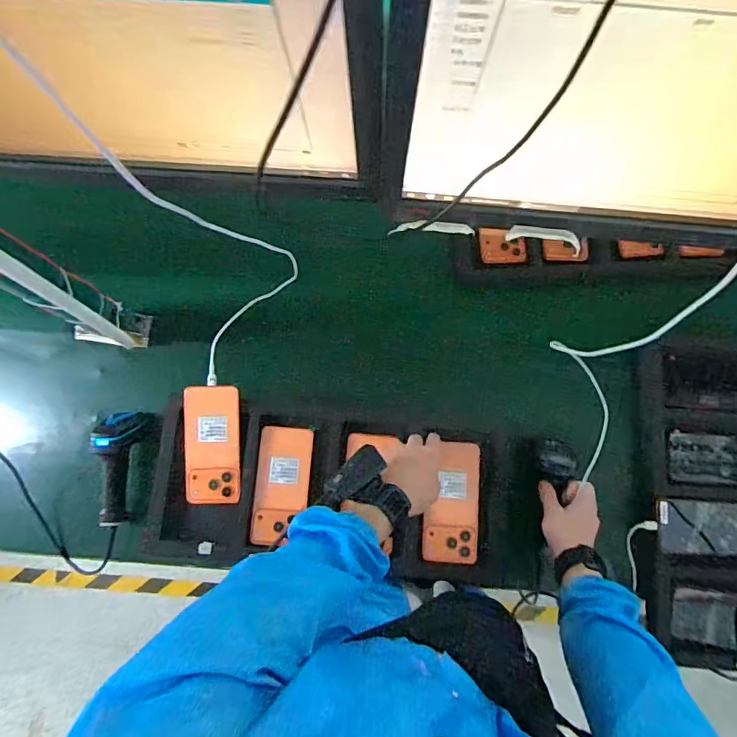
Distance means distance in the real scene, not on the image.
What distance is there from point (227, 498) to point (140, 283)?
0.374m

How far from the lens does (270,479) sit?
670 millimetres

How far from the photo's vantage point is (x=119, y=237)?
0.696m

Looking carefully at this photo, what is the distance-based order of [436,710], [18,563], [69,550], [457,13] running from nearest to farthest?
[457,13] < [436,710] < [69,550] < [18,563]

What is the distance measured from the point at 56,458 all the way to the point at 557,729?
0.785 metres

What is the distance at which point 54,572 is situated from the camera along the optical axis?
1.433 m

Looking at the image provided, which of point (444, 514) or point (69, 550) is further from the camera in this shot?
point (69, 550)

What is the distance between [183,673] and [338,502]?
222 mm

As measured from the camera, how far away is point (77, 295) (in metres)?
0.685

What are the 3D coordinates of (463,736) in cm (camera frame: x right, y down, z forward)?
(7.0, 27.2, 34.9)

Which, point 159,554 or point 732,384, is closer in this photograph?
point 159,554

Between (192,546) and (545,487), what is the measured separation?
49.6 cm

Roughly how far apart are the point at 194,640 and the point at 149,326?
1.934ft

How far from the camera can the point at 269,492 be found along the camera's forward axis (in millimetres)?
667

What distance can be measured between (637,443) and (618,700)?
16.62 inches

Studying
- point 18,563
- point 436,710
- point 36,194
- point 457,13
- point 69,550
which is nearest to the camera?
point 457,13

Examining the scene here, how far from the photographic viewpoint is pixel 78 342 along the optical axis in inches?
31.70

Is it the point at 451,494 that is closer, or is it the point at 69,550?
the point at 451,494

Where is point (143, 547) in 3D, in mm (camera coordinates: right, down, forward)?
(-317, 253, 666)

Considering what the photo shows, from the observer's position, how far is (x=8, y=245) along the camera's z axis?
52.8 cm

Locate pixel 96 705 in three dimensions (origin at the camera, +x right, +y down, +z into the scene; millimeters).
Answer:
(-173, 215, 301)

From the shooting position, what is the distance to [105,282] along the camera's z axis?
0.713 metres

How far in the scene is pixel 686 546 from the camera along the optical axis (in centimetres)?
67.8
